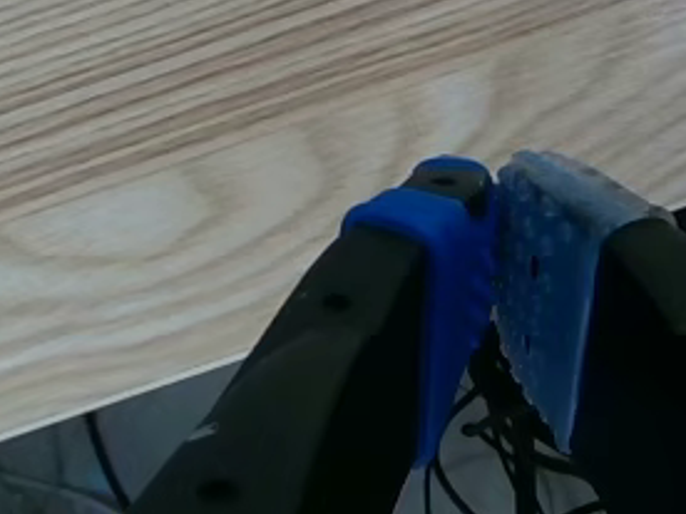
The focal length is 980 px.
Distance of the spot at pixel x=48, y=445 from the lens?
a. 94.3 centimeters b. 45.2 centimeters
a
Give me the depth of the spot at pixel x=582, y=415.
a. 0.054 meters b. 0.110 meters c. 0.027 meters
b
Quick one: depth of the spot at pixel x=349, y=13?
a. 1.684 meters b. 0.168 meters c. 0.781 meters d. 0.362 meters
b
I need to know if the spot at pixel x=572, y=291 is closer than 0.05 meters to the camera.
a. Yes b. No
b
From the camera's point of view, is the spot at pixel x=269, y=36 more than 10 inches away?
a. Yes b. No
b
